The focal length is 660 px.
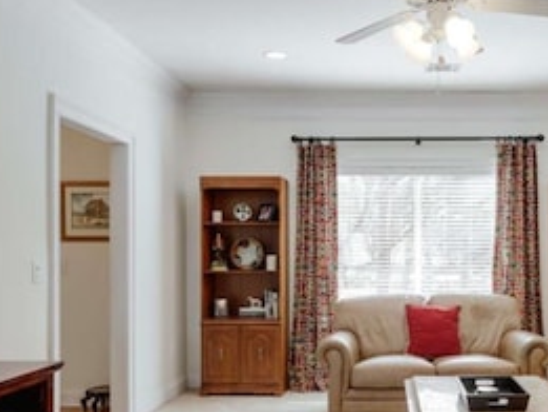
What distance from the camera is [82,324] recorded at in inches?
239

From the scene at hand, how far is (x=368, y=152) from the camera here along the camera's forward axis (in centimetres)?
618

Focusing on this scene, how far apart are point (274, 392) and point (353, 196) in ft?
6.28

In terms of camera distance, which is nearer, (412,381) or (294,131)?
(412,381)

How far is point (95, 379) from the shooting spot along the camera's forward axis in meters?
6.05

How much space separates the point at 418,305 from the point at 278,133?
2.17 m

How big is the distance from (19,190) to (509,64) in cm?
354

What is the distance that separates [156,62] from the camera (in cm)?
556

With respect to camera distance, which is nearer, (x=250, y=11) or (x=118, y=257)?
(x=250, y=11)

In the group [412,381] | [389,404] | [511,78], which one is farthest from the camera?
[511,78]

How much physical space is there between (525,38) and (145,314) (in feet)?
11.5

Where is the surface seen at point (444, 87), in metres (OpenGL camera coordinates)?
(1.53, 1.06, -5.85)

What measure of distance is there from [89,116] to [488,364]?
314 cm

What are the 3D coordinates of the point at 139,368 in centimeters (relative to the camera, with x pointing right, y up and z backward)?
(-99, -125, -526)

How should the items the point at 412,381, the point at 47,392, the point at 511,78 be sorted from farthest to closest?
the point at 511,78 → the point at 412,381 → the point at 47,392

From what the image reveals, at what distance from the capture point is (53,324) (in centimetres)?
396

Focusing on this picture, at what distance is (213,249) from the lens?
6279 mm

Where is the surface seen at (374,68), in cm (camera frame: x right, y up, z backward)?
(83, 110, -535)

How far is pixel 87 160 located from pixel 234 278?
5.30 ft

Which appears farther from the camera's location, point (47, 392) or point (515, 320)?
point (515, 320)

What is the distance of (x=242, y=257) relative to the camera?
20.4ft

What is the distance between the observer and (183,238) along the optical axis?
6413mm

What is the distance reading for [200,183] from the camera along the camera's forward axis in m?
6.13
